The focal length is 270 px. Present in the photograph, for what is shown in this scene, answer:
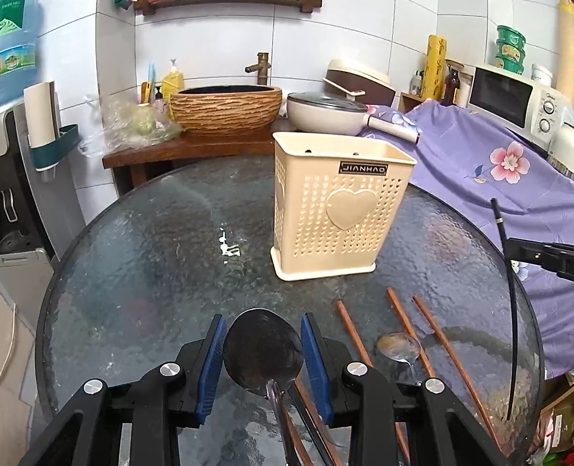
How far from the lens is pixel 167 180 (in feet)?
1.67

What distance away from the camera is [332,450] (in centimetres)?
15.3

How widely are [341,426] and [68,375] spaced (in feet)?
0.88

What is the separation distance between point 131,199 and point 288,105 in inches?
23.76

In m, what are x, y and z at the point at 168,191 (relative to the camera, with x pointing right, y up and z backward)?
(-0.227, 0.083, -0.469)

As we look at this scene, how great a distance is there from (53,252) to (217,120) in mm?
650

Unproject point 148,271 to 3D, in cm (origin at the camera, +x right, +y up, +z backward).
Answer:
(-17.3, -4.7, -29.7)

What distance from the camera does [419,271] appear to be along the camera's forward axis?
0.35 meters

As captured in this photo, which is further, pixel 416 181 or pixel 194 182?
pixel 416 181

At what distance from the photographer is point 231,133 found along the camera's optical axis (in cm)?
76.0

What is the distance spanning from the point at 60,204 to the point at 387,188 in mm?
890

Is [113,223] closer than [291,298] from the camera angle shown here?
No

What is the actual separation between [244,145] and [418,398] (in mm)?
754

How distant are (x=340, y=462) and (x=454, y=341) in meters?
0.20

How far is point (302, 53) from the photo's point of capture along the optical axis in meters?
0.99

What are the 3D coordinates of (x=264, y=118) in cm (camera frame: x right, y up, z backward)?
(-6.7, 36.7, -78.2)

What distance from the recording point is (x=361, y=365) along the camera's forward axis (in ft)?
0.25

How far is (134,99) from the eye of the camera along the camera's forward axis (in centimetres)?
87.4

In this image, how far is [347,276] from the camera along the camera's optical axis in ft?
1.07

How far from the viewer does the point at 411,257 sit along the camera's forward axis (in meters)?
0.37

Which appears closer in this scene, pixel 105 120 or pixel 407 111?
pixel 105 120

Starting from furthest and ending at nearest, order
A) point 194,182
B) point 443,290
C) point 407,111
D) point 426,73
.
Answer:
point 407,111 > point 426,73 > point 194,182 > point 443,290

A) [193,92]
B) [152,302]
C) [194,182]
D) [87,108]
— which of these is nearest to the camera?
[152,302]
